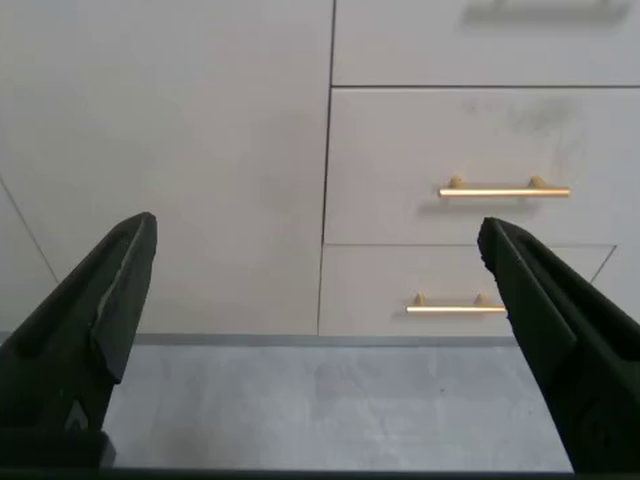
How far is the point at <590, 244> away from the point at <284, 344>?
(1) 29.4 centimeters
(2) 51.5 centimeters
(2) 51.5 centimeters
Give me the direct distance from the point at <219, 211> to the point at <435, 263>.
(1) 153.2 centimeters
(2) 56.6 centimeters
(3) 34.4 centimeters
(4) 93.1 centimeters
(3) 34.4 centimeters
Check whether the distance from the camera to the point at <590, 244> exceeds 130 centimeters.
(1) Yes
(2) No
(2) No
How much more depth does the point at <435, 263> have than the point at <14, 54>?
(1) 54.0 centimeters
(2) 29.8 centimeters
(3) 16.4 centimeters
(2) 29.8 centimeters
camera to the point at <274, 408> distance pls
(1) 70.1 centimeters
(2) 109.6 centimeters
(1) 70.1 centimeters
What's the z-distance of the point at <219, 211> from the camera?
(1) 57.9 centimeters
(2) 27.8 centimeters
(1) 57.9 centimeters
Any idea how far the point at <14, 54> is from the point at <274, 408>?
(1) 41.6 centimeters
(2) 58.9 centimeters
(2) 58.9 centimeters
